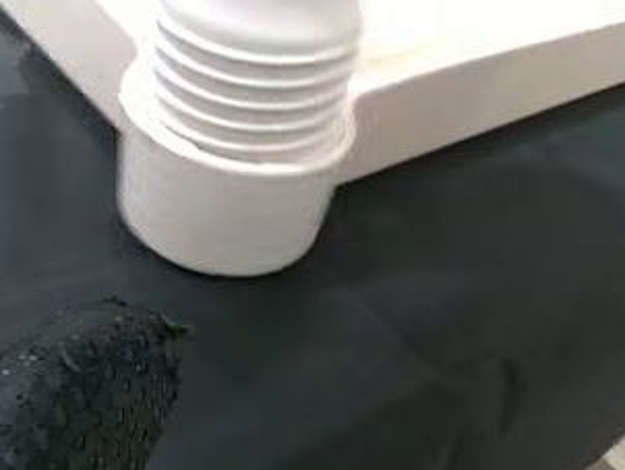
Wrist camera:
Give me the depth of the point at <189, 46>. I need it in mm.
approx. 190 millimeters
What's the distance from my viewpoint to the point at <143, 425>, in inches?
approx. 3.6 inches
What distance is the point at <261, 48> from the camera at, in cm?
approx. 18.5 centimeters
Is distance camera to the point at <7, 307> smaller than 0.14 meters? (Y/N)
N
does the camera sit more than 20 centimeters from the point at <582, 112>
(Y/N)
Y
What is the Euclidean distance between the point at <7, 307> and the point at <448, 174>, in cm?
approx. 15.3 centimeters
